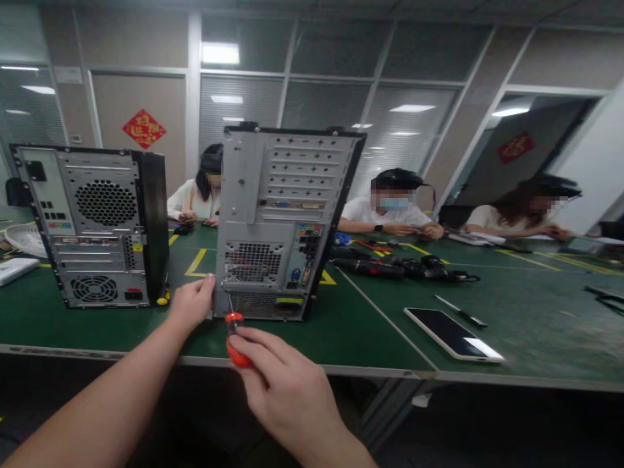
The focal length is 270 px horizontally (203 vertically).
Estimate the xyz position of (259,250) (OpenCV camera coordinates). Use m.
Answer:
(-0.083, 0.034, 0.426)

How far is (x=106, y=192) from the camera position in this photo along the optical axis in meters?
0.347

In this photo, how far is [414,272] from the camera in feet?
2.804

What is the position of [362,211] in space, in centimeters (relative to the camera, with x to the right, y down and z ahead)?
(25.1, -14.9, 167.9)

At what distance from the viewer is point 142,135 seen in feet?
9.234

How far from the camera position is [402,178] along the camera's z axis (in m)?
1.529

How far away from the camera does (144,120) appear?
273.3cm

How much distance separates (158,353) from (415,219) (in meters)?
1.600

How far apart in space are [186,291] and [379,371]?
0.341 meters

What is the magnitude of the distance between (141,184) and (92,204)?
8.5 cm

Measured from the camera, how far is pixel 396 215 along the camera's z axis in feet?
5.623

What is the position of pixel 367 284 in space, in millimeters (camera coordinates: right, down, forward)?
(138, 178, 758)

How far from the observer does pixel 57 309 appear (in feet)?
1.212

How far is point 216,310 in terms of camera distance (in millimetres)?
444

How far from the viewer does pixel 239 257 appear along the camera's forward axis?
0.420 meters

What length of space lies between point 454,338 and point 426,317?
7.6cm
